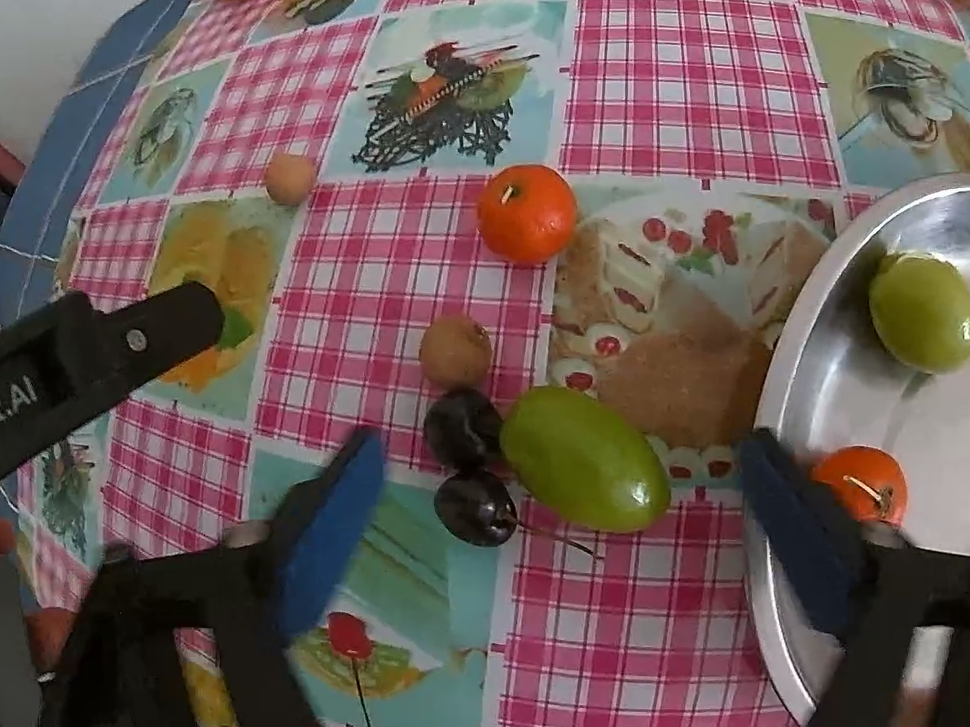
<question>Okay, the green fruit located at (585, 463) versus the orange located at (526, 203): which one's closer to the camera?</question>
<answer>green fruit</answer>
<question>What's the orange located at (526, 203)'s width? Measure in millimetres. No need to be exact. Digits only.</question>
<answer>36</answer>
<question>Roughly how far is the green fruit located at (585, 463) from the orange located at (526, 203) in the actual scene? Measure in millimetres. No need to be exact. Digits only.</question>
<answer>90</answer>
